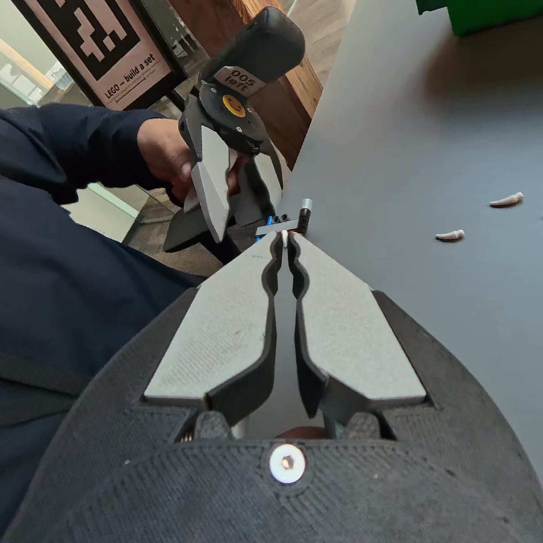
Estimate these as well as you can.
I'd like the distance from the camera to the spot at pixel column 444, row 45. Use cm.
The camera is 22.0 centimeters from the spot at pixel column 444, row 45.
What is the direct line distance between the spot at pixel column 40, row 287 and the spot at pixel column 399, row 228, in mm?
That's roughly 280 millimeters.
